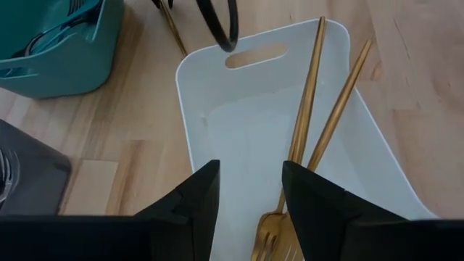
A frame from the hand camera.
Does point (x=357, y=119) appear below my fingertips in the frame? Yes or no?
No.
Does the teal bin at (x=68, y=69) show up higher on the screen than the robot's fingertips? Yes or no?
Yes.
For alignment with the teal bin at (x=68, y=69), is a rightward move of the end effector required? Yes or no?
No
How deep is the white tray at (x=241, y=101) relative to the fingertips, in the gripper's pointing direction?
6.1in or so.
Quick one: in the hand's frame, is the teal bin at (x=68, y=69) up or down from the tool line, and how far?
It's 1.4in up in the gripper's frame.
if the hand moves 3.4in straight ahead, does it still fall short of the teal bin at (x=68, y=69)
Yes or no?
Yes
